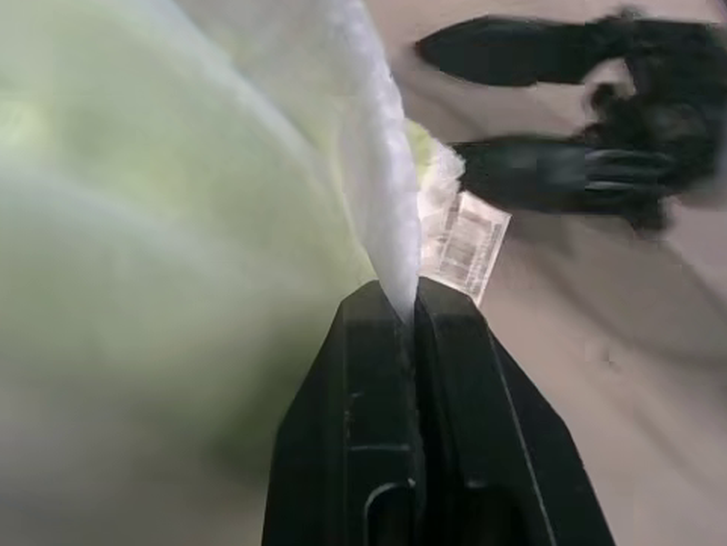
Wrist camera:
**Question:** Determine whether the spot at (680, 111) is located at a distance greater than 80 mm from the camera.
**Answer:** yes

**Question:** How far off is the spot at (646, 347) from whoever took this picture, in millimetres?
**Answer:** 223 mm

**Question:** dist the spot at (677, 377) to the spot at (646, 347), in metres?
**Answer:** 0.015 m

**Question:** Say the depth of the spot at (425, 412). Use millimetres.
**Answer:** 68 mm

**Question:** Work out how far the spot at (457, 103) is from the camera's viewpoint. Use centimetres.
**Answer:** 25.4 cm

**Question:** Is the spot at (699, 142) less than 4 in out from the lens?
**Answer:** no

